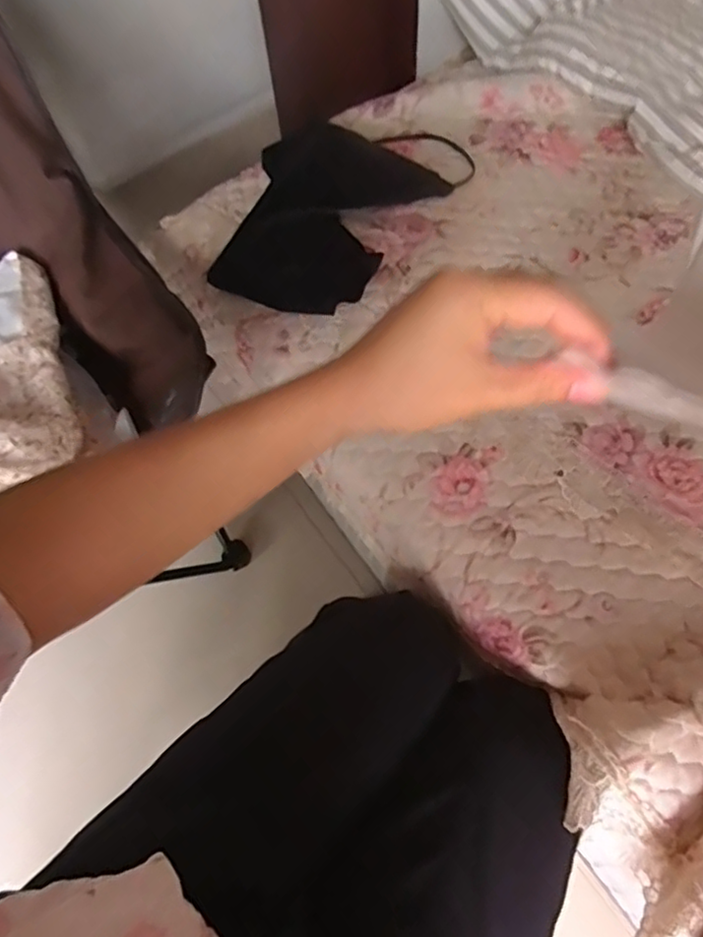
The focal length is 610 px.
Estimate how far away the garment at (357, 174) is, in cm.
63.1
